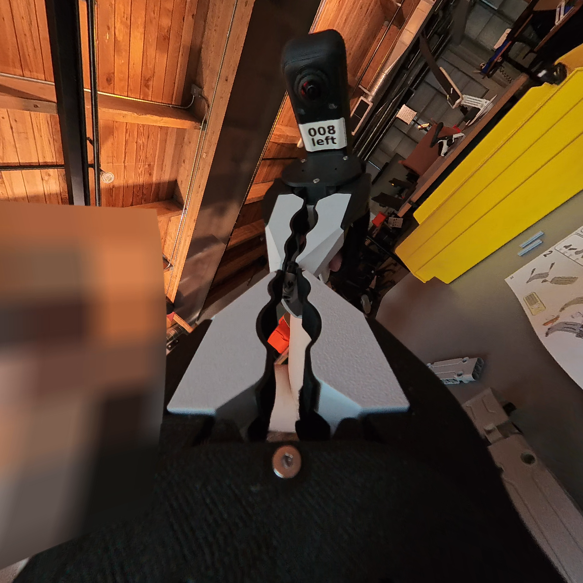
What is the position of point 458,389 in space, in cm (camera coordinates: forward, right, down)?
(22.4, 15.2, 8.9)

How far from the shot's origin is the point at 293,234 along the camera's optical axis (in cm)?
17.8

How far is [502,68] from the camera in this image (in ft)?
14.422

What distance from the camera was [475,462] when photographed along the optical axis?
5.3cm

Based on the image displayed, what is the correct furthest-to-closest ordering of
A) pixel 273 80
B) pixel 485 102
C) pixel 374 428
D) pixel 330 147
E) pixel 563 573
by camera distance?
pixel 273 80 > pixel 485 102 > pixel 330 147 > pixel 563 573 > pixel 374 428

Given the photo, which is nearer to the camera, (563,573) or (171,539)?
(171,539)

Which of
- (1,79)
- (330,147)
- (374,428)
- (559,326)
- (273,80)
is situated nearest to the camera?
(374,428)

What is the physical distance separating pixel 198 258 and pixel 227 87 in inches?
94.40

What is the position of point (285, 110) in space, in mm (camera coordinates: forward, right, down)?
(4454, -108, -3293)

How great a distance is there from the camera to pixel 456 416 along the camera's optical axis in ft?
0.204

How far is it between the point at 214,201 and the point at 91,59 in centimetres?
185.5

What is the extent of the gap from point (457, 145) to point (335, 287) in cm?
249.0

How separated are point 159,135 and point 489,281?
3614 millimetres

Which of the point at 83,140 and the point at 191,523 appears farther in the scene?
the point at 83,140

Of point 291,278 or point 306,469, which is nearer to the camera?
point 306,469

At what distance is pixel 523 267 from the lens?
26.4 cm

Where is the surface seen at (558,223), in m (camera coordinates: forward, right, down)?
(0.268, 0.292, -0.074)

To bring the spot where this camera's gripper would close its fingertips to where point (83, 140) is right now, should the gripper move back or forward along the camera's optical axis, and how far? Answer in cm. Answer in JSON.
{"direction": "forward", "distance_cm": 175.9}

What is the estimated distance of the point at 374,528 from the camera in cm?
4.2

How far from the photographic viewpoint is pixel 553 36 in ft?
9.544

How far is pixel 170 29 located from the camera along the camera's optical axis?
2.267 m

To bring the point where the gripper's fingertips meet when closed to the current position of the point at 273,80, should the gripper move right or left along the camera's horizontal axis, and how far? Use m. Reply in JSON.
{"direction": "left", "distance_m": 0.183}

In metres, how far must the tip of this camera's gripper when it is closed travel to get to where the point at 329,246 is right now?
0.038

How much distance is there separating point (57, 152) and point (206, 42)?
184.5 centimetres

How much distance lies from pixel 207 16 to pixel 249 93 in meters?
0.758

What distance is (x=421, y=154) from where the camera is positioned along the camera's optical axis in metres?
2.375

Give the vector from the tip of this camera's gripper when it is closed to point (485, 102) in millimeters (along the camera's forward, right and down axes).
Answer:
(1292, 1149, -1106)
